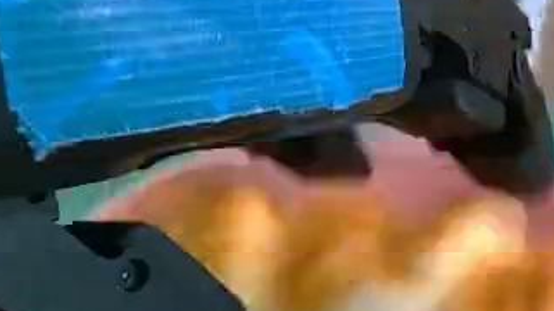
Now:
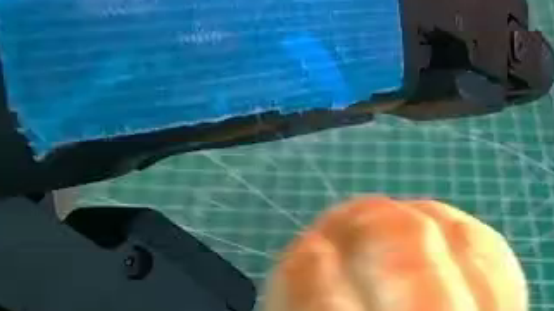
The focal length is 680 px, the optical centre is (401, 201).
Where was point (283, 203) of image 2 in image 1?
out of view
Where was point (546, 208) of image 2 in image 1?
out of view
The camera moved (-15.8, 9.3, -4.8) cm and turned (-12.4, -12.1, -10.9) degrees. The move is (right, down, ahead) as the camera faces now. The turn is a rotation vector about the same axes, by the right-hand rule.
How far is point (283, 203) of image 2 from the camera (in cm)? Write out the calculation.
Same point in image 1: out of view, so can't triangulate
Depth by eye ~ 25.1 cm
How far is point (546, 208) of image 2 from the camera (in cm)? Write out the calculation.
Same point in image 1: out of view, so can't triangulate
Depth by eye ~ 25.6 cm
